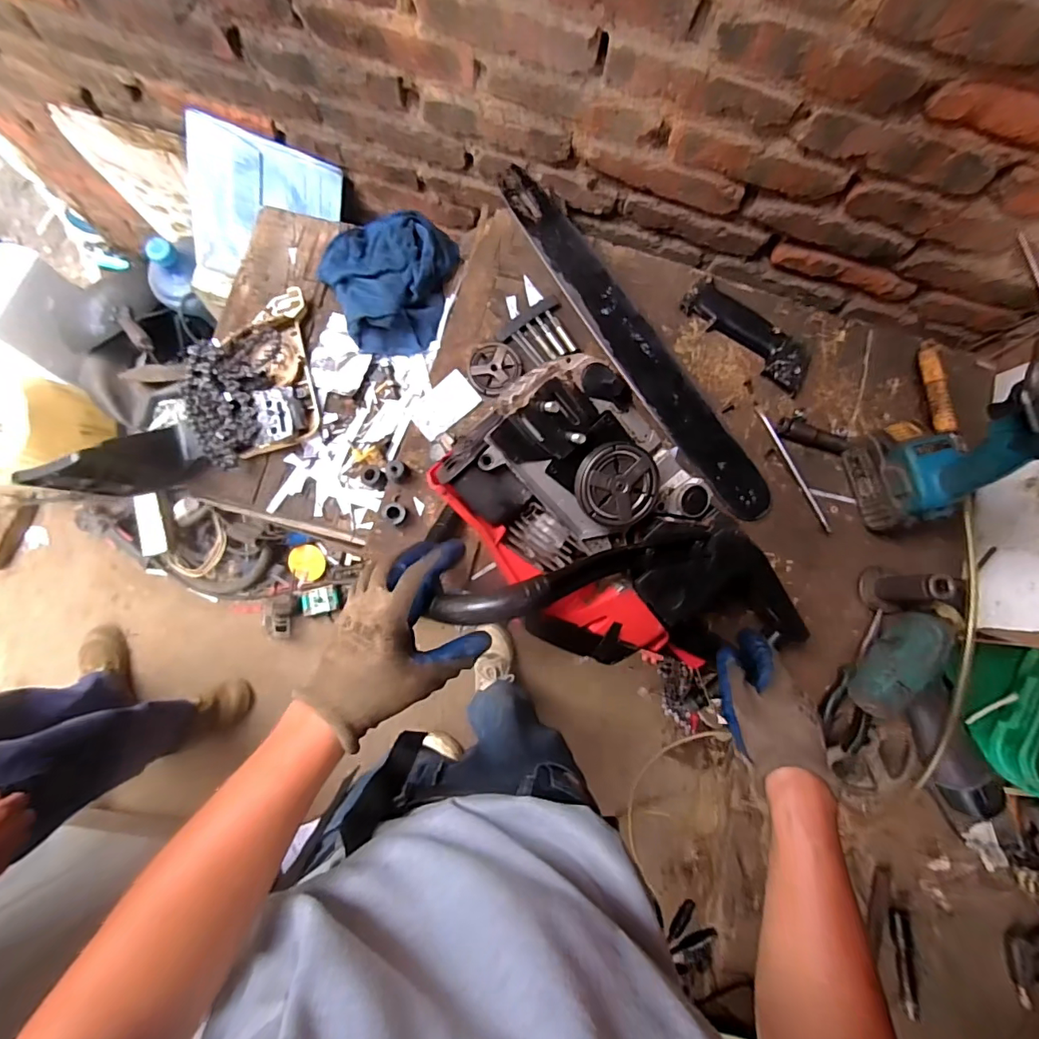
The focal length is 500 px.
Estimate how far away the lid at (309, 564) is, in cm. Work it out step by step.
Endpoints: (306, 543), (306, 584)
Actual span ≈ 10.8 cm
Span in the image = 584 − 543 = 41 px
Distance = focal length × actual span / span in the image = 500 × 10.8 / 41 = 131.7 cm
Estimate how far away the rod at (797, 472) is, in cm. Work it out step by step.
Endpoints: (757, 408), (831, 534)
Actual span ≈ 17.5 cm
Span in the image = √((831 − 757)² + (534 − 408)²) = 146 px
Distance = focal length × actual span / span in the image = 500 × 17.5 / 146 = 59.9 cm
